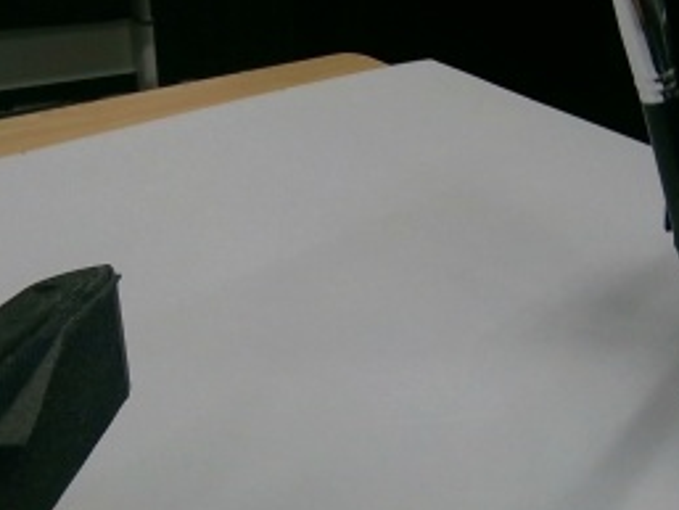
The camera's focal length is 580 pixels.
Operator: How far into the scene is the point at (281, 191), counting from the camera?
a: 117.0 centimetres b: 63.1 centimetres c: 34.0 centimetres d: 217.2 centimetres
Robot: c: 34.0 centimetres
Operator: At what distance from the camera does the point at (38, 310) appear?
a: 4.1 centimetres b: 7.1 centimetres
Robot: b: 7.1 centimetres
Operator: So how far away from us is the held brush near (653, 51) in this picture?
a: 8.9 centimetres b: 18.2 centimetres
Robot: b: 18.2 centimetres
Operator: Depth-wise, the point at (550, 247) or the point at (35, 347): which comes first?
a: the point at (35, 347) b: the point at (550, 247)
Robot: a: the point at (35, 347)
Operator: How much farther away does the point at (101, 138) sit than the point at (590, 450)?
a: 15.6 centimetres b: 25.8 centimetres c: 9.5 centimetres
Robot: a: 15.6 centimetres
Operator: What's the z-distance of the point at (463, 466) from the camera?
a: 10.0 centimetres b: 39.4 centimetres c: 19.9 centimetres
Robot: c: 19.9 centimetres
